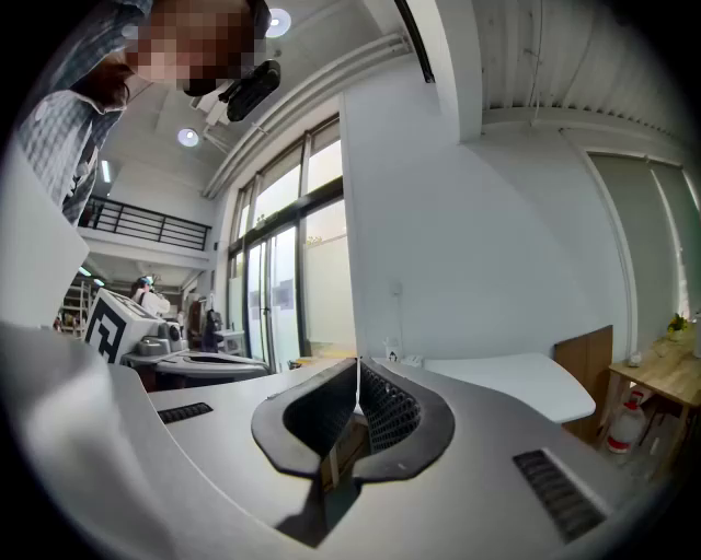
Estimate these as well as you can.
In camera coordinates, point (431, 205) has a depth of 44.5 inches.
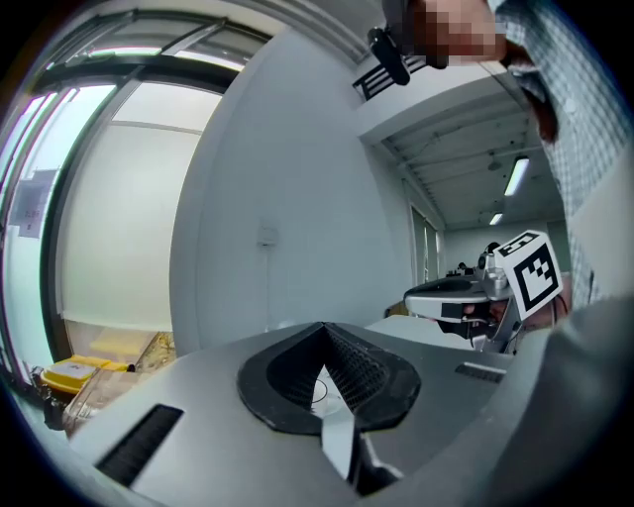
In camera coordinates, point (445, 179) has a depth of 81.2 inches.
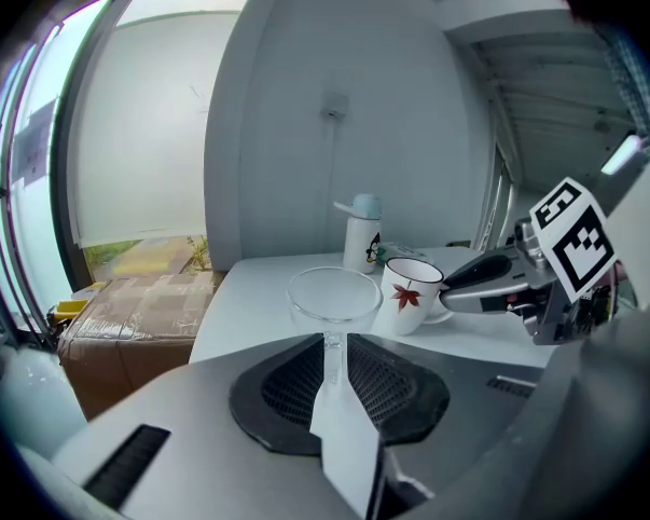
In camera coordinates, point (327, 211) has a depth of 21.4 inches.
